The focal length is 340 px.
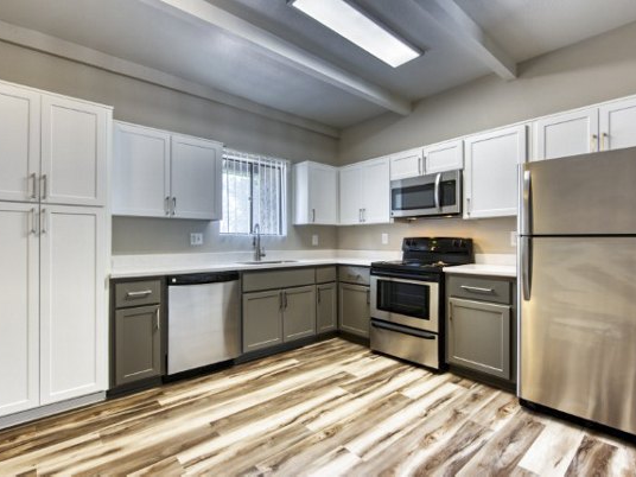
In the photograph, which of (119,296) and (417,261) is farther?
(417,261)

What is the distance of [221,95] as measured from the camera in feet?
12.0

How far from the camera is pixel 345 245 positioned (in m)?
4.77

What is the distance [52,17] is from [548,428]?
4.36 meters

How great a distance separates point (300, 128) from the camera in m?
4.50

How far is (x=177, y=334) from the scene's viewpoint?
2770 millimetres

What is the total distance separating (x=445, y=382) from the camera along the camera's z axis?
2.78m

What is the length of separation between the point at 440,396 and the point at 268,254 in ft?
7.88

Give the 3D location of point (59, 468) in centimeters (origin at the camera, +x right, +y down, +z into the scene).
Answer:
(-132, 117, 174)

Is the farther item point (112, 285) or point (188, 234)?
point (188, 234)

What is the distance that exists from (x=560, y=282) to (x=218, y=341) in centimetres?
265

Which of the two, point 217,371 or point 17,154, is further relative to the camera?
point 217,371

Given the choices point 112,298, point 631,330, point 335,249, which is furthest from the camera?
point 335,249

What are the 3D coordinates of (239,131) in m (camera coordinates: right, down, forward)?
(-0.91, -1.23, 3.89)

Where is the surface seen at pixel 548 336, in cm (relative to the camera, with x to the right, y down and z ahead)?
(151, 64, 221)

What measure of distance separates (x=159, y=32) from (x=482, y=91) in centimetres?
298

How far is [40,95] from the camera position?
7.22ft

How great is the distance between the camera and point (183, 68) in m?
3.16

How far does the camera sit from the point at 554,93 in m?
2.93

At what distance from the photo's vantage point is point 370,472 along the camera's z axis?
1690 mm

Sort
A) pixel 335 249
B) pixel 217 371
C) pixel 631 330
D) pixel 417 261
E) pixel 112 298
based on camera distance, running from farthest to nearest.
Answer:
pixel 335 249 > pixel 417 261 > pixel 217 371 > pixel 112 298 > pixel 631 330

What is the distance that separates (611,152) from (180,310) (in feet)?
10.3

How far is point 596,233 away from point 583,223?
0.28 ft
